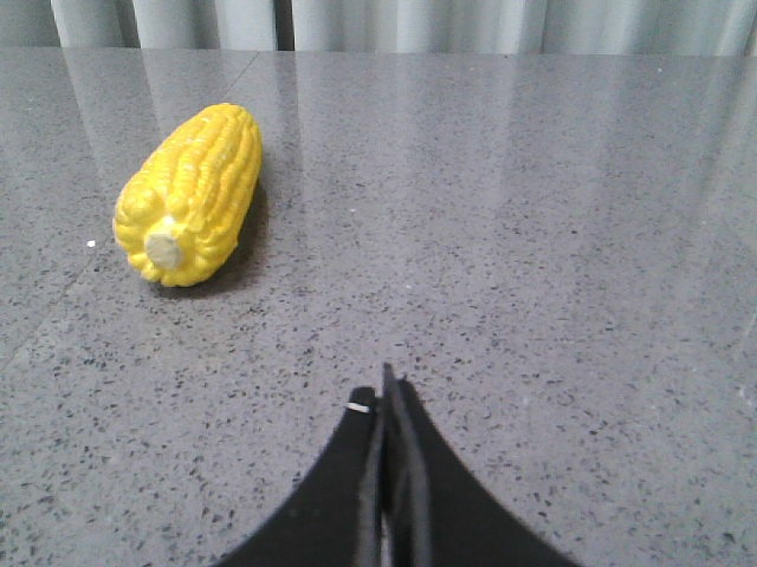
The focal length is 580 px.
How far is it, along the gripper's heading, from the fingertips to the corn at x=191, y=195? Answer: About 131 millimetres along the axis.
Give me the side offset to the corn at x=191, y=195, measured from the fingertips. Answer: Maybe 78 millimetres to the left.
in gripper frame, up/down to the corn at x=191, y=195? Answer: Shift 17 millimetres up to line up.
